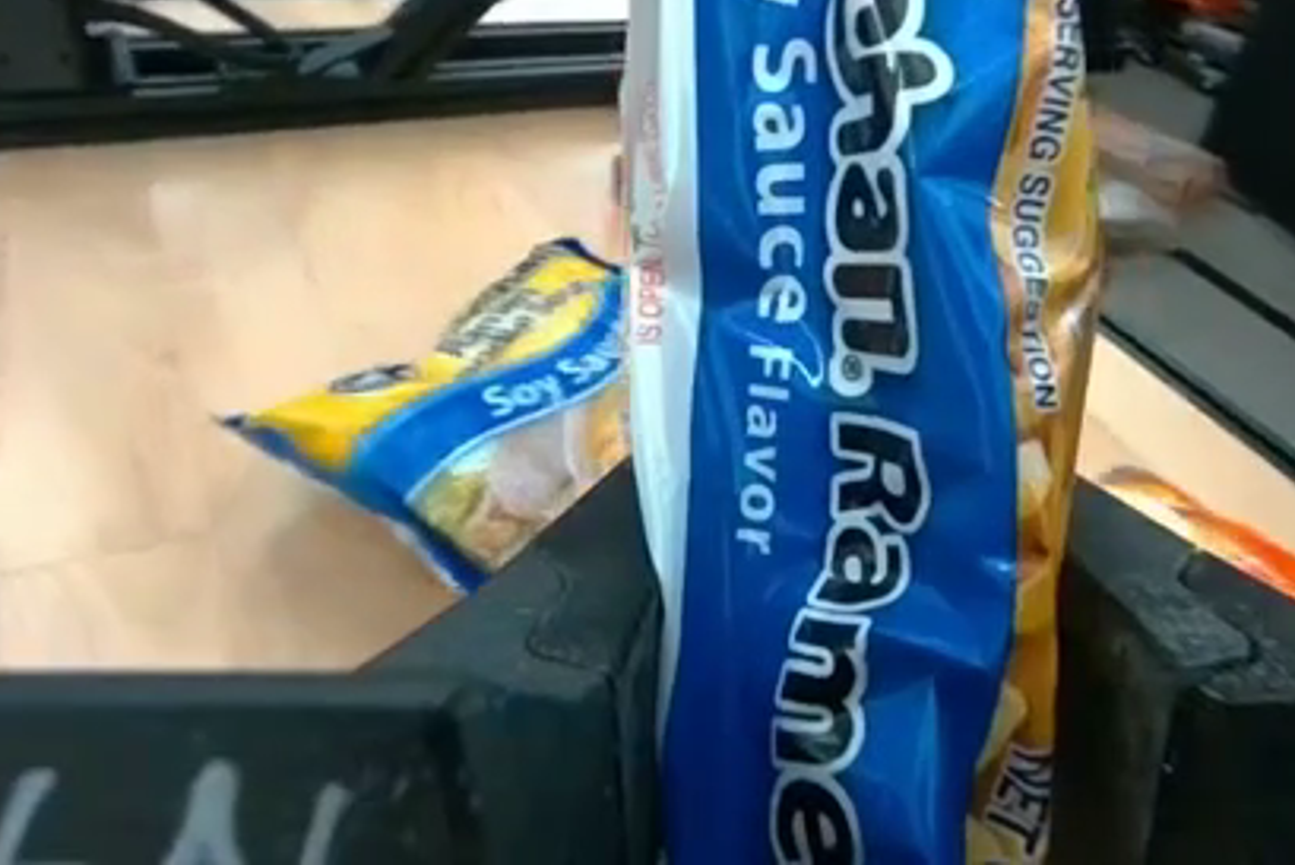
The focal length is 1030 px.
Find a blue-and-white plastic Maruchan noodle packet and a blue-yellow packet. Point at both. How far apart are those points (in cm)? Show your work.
Blue-and-white plastic Maruchan noodle packet: at (862, 321), depth ≈ 7.0 cm
Blue-yellow packet: at (467, 438), depth ≈ 25.0 cm
Difference across the image ≈ 8.1 cm
Depth difference = 25.0 - 7.0 = 18.0 cm
Total distance = √(difference across the image² + depth difference²) = √(8.1² + 18.0²) = 19.7 cm
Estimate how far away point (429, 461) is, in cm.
24.6
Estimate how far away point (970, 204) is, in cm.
7.0
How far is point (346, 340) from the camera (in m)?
0.34
